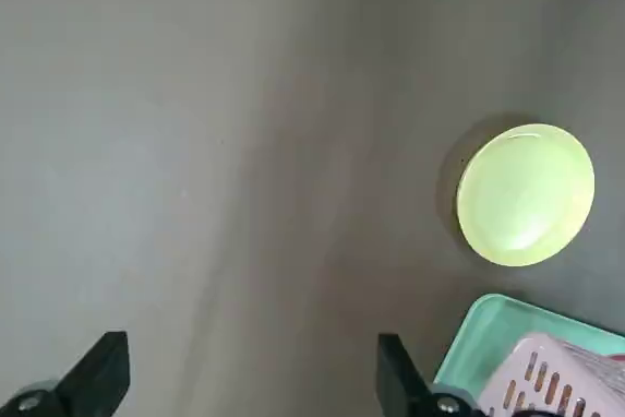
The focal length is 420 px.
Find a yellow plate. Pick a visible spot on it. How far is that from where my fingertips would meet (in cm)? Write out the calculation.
Where the fingertips would meet: at (255, 339), depth ≈ 15.6 cm
Yellow plate: at (527, 185), depth ≈ 54.7 cm
Forward = object depth - fingertip depth = 54.7 - 15.6 = 39.1 cm
Right of the fingertips ≈ 33.3 cm
Down from the fingertips ≈ -7.3 cm
Total distance = sqrt(forward^2 + right^2 + down^2) = sqrt(39.1^2 + 33.3^2 + (-7.3)^2) = 51.9 cm
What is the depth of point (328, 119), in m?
0.506
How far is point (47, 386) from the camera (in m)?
0.109
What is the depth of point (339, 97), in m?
0.502
